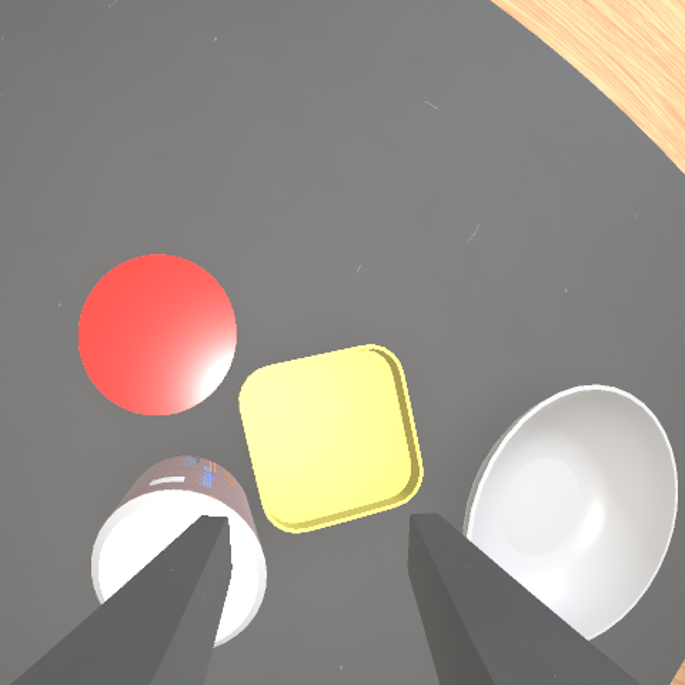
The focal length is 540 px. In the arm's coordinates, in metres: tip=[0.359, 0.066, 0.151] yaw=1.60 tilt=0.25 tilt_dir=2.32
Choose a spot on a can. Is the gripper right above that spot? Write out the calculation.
Can: at (170, 515)
Going straight down, the gripper lands at: (259, 453)
Error right in the image ~ -0.045 m
Error up in the image ~ -0.011 m
Image right, in the arm's axes = (cos(yaw), sin(yaw)) = (cos(1.60), sin(1.60)) = (-0.029, 1.000)
Image up, in the arm's axes = (-sin(yaw), cos(yaw)) = (-1.000, -0.029)
Move = error right * image right + error up * image up = -0.045 * (-0.029, 1.000) + (-0.011) * (-1.000, -0.029) = (0.012, -0.045) m
New position = tip + move = (0.359, 0.066) + (0.012, -0.045) = (0.371, 0.021) m
Distance to move = sqrt(0.012**2 + (-0.045)**2) = 0.047 m
Lined up (within 0.02 m)? 0.047 >= 0.02, so no
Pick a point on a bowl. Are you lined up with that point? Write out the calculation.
Bowl: at (578, 504)
Going straight down, the gripper lands at: (259, 453)
Error right in the image ~ 0.229 m
Error up in the image ~ -0.054 m
Image right, in the arm's axes = (cos(yaw), sin(yaw)) = (cos(1.60), sin(1.60)) = (-0.029, 1.000)
Image up, in the arm's axes = (-sin(yaw), cos(yaw)) = (-1.000, -0.029)
Move = error right * image right + error up * image up = 0.229 * (-0.029, 1.000) + (-0.054) * (-1.000, -0.029) = (0.047, 0.231) m
New position = tip + move = (0.359, 0.066) + (0.047, 0.231) = (0.406, 0.297) m
Distance to move = sqrt(0.047**2 + 0.231**2) = 0.236 m
Lined up (within 0.02 m)? 0.236 >= 0.02, so no
